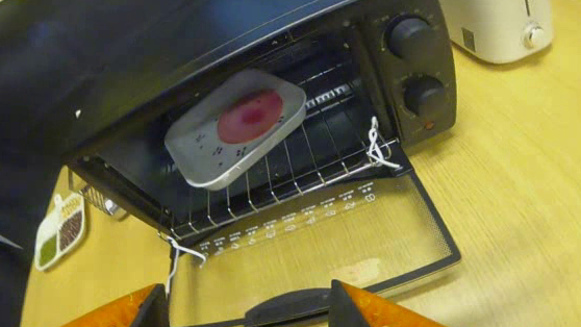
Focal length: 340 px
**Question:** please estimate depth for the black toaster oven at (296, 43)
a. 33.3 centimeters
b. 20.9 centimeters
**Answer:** b. 20.9 centimeters

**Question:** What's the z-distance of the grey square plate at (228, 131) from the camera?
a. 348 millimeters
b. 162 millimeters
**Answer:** a. 348 millimeters

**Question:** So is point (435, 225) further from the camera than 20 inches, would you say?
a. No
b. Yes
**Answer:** a. No

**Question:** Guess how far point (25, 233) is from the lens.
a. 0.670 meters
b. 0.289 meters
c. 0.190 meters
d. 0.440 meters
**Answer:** a. 0.670 meters

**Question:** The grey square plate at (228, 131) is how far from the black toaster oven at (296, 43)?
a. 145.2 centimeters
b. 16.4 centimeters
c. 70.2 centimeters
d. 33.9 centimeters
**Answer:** b. 16.4 centimeters

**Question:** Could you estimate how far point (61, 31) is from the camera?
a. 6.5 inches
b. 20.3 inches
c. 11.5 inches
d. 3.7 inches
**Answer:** b. 20.3 inches

